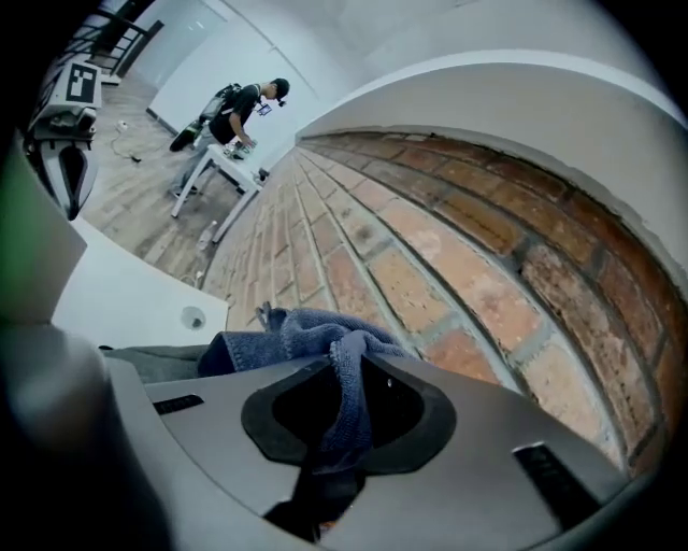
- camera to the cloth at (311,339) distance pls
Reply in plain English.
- The cloth at (311,339) appears at a camera distance of 98 mm.
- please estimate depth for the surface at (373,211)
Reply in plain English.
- The distance from the camera to the surface at (373,211) comes out to 256 mm.
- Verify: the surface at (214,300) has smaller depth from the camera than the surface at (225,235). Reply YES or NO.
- YES.
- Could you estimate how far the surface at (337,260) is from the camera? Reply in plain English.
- The camera sees the surface at (337,260) at a depth of 247 mm.
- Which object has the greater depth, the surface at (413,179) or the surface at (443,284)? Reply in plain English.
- Measured from the camera, the farther of the surface at (413,179) and the surface at (443,284) is the surface at (413,179).
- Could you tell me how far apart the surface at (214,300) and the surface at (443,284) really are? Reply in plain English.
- The 3D distance between the surface at (214,300) and the surface at (443,284) comes to 551 mm.
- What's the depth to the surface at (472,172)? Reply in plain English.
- From the viewpoint of this photo, the surface at (472,172) is 180 mm away.
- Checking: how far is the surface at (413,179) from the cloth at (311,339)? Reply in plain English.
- Measured in 3D, the distance from the surface at (413,179) to the cloth at (311,339) is 277 mm.
